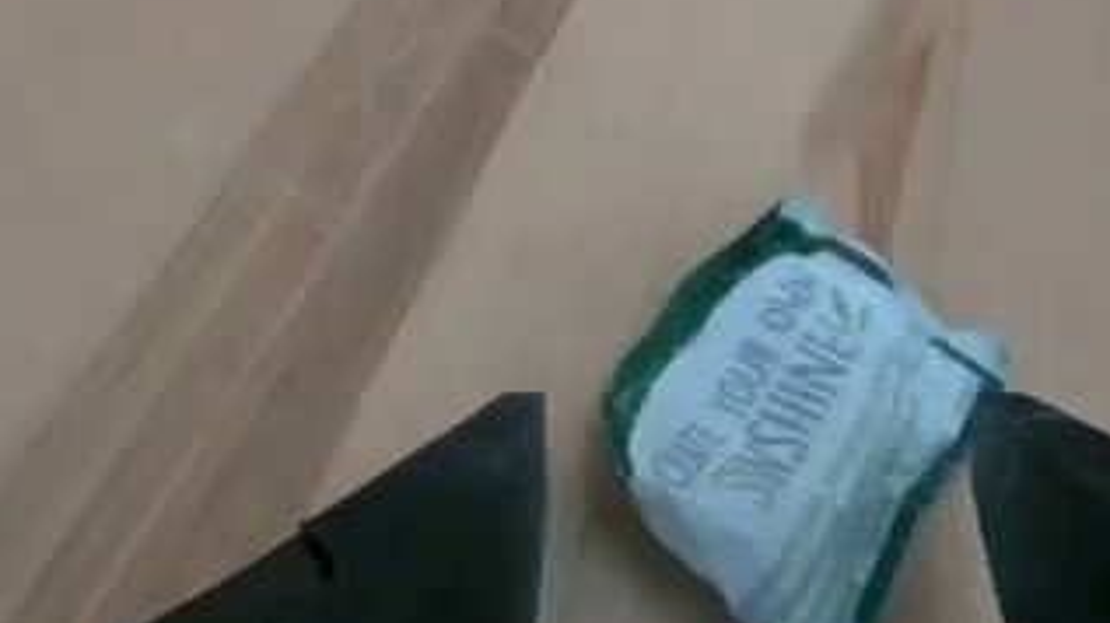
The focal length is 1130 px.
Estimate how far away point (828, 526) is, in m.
0.11
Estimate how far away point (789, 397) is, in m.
0.12
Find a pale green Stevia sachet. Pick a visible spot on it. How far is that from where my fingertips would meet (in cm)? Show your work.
Where the fingertips would meet: pixel (756, 434), depth ≈ 10.9 cm
Pale green Stevia sachet: pixel (800, 383), depth ≈ 11.7 cm
Forward = object depth - fingertip depth = 11.7 - 10.9 = 0.8 cm
Right of the fingertips ≈ 0.5 cm
Down from the fingertips ≈ -0.4 cm
Total distance = sqrt(forward^2 + right^2 + down^2) = sqrt(0.8^2 + 0.5^2 + (-0.4)^2) = 1.0 cm
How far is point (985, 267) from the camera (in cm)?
13.6
